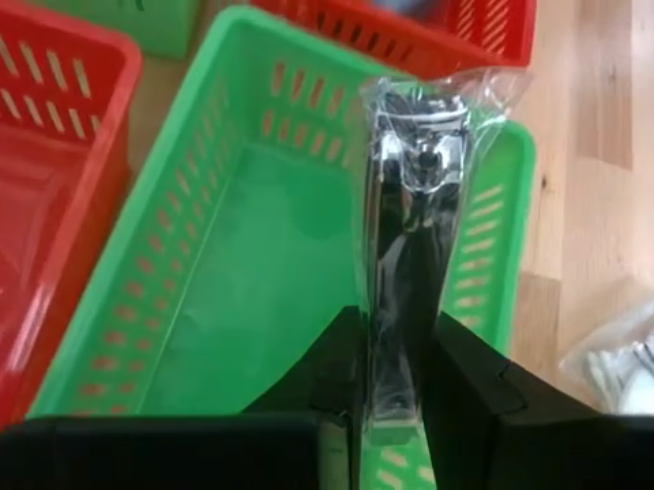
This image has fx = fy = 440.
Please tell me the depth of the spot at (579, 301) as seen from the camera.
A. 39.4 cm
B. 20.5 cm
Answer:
B. 20.5 cm
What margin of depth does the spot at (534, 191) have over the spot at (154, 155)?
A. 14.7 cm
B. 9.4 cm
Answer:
B. 9.4 cm
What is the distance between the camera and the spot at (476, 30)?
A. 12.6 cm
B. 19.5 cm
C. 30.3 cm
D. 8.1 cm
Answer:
B. 19.5 cm
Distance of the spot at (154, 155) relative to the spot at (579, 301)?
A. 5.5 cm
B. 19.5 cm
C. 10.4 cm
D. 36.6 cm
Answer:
B. 19.5 cm
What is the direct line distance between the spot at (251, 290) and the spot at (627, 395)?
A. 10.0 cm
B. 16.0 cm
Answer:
B. 16.0 cm
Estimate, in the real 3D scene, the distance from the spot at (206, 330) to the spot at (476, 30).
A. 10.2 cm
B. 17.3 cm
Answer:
B. 17.3 cm
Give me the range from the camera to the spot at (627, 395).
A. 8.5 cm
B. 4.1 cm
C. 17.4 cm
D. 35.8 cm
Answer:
C. 17.4 cm
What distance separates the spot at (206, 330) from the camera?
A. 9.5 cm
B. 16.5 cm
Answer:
B. 16.5 cm
